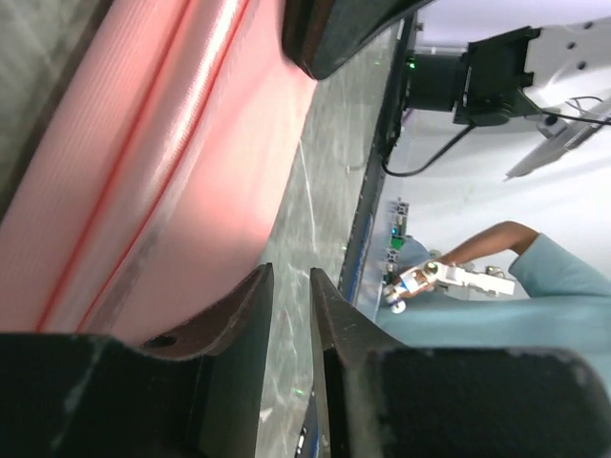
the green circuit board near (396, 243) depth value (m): 0.946
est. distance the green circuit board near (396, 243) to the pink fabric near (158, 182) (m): 0.911
